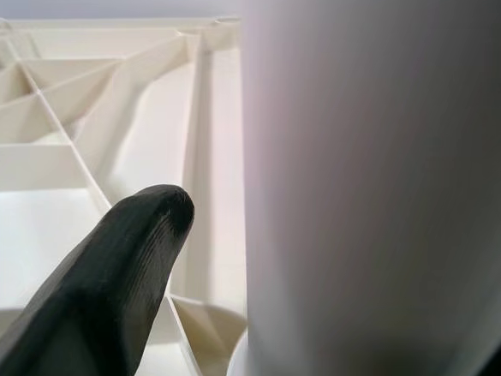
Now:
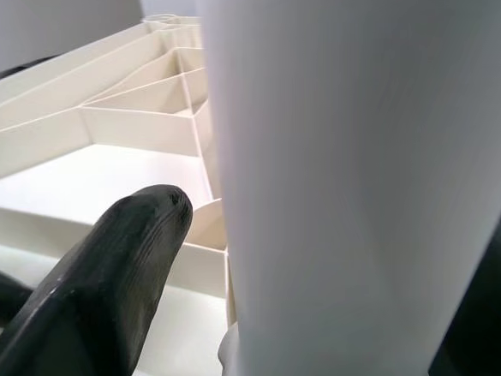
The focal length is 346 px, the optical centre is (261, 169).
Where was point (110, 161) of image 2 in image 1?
out of view
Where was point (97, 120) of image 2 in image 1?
out of view
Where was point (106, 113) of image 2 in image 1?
out of view
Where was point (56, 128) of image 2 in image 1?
out of view
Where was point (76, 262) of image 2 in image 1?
on the gripper
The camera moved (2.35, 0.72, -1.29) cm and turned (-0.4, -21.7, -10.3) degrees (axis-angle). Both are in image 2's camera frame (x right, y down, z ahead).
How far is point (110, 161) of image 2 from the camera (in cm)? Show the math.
Match in image 1: out of view, so can't triangulate
Depth ≈ 26.6 cm
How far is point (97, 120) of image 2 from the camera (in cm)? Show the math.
Match in image 1: out of view, so can't triangulate
Depth ≈ 27.1 cm
